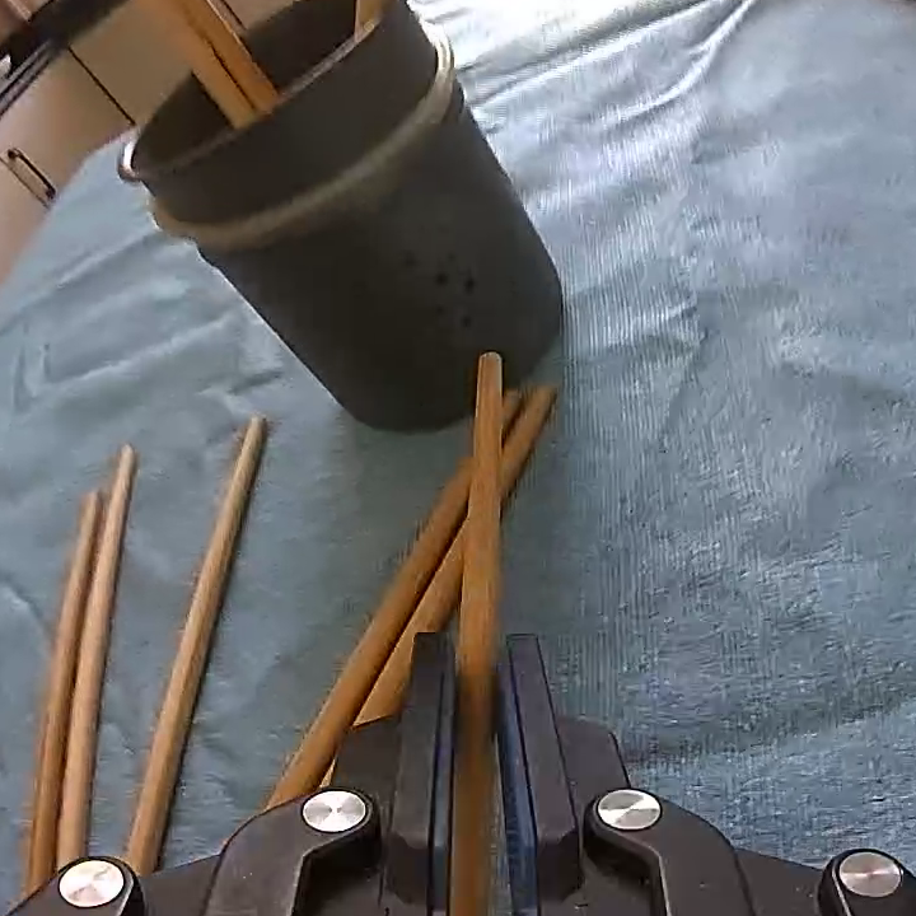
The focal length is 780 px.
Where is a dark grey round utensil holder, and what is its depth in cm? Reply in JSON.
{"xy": [375, 261], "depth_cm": 16.7}
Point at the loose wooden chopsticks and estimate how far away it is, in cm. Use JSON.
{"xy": [196, 630], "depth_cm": 20.3}
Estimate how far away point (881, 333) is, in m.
0.163
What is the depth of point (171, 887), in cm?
6.6
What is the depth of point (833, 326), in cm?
17.0
